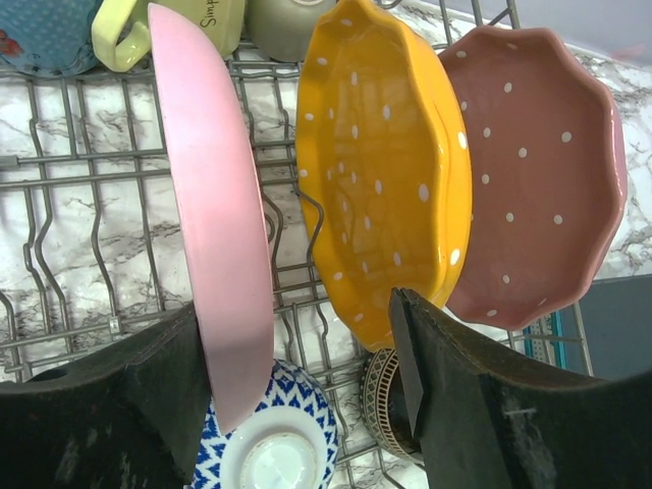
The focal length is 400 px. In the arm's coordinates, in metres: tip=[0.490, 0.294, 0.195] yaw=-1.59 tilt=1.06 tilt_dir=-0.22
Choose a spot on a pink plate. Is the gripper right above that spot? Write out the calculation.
Pink plate: pixel (211, 160)
Going straight down, the gripper lands at: (248, 307)
Error right in the image ≈ -0.040 m
Error up in the image ≈ 0.037 m
Image right, in the arm's axes = (cos(yaw), sin(yaw)) = (cos(-1.59), sin(-1.59)) = (-0.019, -1.000)
Image up, in the arm's axes = (-sin(yaw), cos(yaw)) = (1.000, -0.019)
Move = error right × image right + error up × image up = -0.040 × (-0.019, -1.000) + 0.037 × (1.000, -0.019) = (0.038, 0.039) m
New position = tip + move = (0.490, 0.294) + (0.038, 0.039) = (0.528, 0.333) m
Length of the move = √(0.038² + 0.039²) = 0.054 m
Lined up (within 0.02 m)? 0.054 ≥ 0.02, so no
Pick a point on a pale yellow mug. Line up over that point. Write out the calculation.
Pale yellow mug: pixel (220, 17)
Going straight down, the gripper lands at: (248, 307)
Error right in the image ≈ -0.033 m
Error up in the image ≈ 0.185 m
Image right, in the arm's axes = (cos(yaw), sin(yaw)) = (cos(-1.59), sin(-1.59)) = (-0.019, -1.000)
Image up, in the arm's axes = (-sin(yaw), cos(yaw)) = (1.000, -0.019)
Move = error right × image right + error up × image up = -0.033 × (-0.019, -1.000) + 0.185 × (1.000, -0.019) = (0.186, 0.029) m
New position = tip + move = (0.490, 0.294) + (0.186, 0.029) = (0.676, 0.323) m
Length of the move = √(0.186² + 0.029²) = 0.188 m
Lined up to begin with (within 0.02 m)? 0.188 ≥ 0.02, so no
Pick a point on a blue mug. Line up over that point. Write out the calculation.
Blue mug: pixel (44, 33)
Going straight down, the gripper lands at: (248, 307)
Error right in the image ≈ -0.130 m
Error up in the image ≈ 0.157 m
Image right, in the arm's axes = (cos(yaw), sin(yaw)) = (cos(-1.59), sin(-1.59)) = (-0.019, -1.000)
Image up, in the arm's axes = (-sin(yaw), cos(yaw)) = (1.000, -0.019)
Move = error right × image right + error up × image up = -0.130 × (-0.019, -1.000) + 0.157 × (1.000, -0.019) = (0.159, 0.127) m
New position = tip + move = (0.490, 0.294) + (0.159, 0.127) = (0.649, 0.421) m
Length of the move = √(0.159² + 0.127²) = 0.203 m
Lined up to begin with (within 0.02 m)? 0.203 ≥ 0.02, so no
